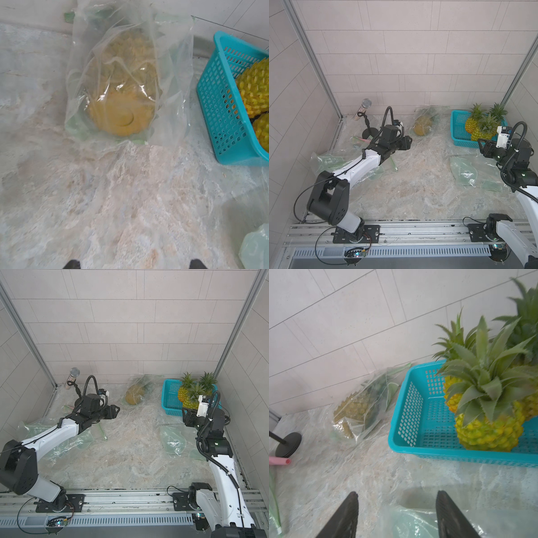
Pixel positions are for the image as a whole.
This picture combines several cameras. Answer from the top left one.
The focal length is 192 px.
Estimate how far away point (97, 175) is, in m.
0.275
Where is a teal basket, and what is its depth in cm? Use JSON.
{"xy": [220, 110], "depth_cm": 36.8}
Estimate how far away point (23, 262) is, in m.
0.207
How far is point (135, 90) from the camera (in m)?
0.213
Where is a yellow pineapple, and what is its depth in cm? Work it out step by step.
Location: (124, 101)
Edge pixels: (85, 86), (157, 80)
Size in pixels = √((157 − 85)² + (86 − 80)²) = 72 px
Actual size ≈ 8.3 cm
Distance from the camera = focal length × actual size ÷ size in pixels = 192 × 8.3 ÷ 72 = 22.1 cm
